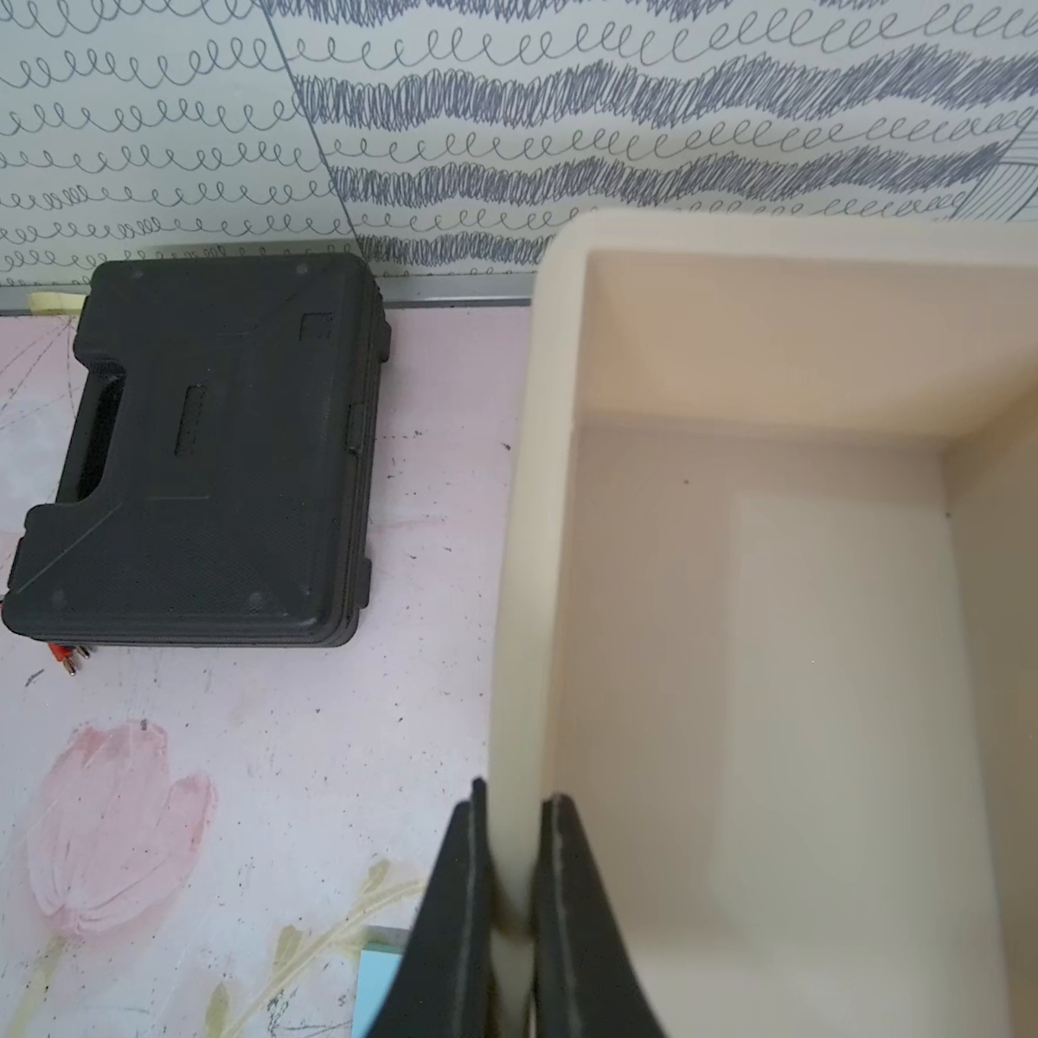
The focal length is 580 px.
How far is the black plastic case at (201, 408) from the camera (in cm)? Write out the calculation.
Real size ≈ 22.6 cm
Edges: (182, 643), (214, 259)
Size in pixels = √((214 - 182)² + (643 - 259)²) = 385 px
Distance = focal length · real size / size in pixels = 580 · 22.6 / 385 = 34.0 cm
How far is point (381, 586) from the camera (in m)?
0.370
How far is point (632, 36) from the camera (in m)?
0.294
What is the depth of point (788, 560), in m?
0.162
